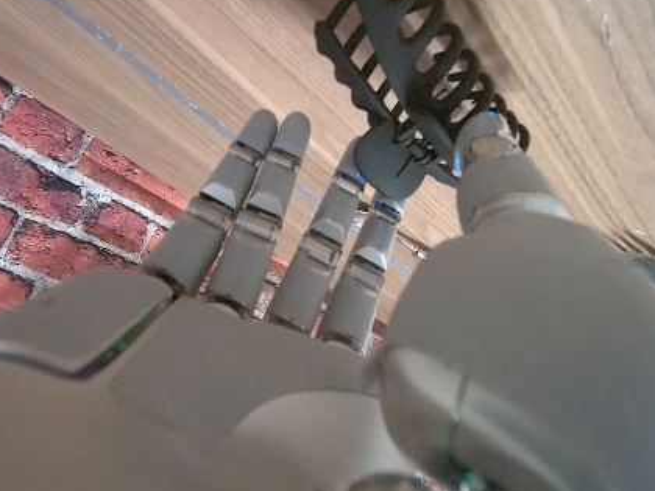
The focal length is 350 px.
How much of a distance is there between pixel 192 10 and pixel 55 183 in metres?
0.41

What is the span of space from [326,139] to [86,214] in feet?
1.39

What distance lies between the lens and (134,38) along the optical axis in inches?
9.88

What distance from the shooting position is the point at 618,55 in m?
0.15

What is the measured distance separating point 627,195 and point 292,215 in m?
0.32

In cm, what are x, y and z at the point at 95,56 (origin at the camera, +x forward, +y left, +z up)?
(29.3, 20.5, 15.4)

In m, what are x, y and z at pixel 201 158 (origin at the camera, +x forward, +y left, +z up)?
(0.392, 0.147, 0.094)

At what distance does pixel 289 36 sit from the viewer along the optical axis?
0.658 feet

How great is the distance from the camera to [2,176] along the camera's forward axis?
43.7 centimetres

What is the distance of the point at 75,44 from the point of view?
0.29 meters

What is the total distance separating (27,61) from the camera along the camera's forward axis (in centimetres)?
34.8

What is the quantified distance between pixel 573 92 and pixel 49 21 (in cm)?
37.5

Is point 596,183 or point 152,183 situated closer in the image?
point 596,183

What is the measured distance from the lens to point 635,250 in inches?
10.04

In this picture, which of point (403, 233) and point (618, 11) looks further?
point (403, 233)

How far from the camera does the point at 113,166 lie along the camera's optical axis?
511mm

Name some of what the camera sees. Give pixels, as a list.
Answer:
- comb-like teeth (415,53)

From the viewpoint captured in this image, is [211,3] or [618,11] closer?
[618,11]
